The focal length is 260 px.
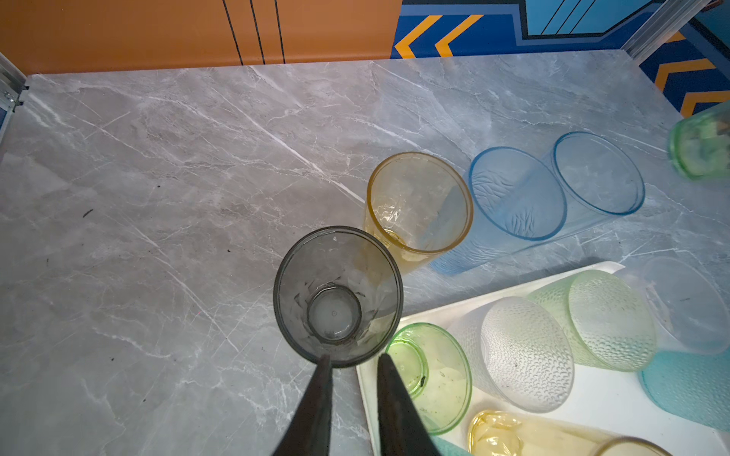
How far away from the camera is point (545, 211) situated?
22.4 cm

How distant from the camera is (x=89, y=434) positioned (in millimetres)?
231

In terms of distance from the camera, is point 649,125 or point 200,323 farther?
point 649,125

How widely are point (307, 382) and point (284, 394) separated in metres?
0.023

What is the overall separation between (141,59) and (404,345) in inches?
22.12

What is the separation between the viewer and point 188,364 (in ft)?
0.848

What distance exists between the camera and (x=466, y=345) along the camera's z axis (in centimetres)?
21.4

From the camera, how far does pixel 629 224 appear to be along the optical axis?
388mm

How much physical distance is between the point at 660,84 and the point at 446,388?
2.689 feet

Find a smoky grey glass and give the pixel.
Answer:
(337, 295)

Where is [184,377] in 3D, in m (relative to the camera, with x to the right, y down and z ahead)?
(-0.169, 0.143, 0.254)

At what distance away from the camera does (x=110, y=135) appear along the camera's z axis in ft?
1.150

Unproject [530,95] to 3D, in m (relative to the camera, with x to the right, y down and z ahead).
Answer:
(0.325, -0.223, 0.477)

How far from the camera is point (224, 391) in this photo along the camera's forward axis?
0.830 feet

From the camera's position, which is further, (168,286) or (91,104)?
(91,104)

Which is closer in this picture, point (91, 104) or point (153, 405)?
point (153, 405)

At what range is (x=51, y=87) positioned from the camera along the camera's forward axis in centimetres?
37.0

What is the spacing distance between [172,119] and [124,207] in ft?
0.447
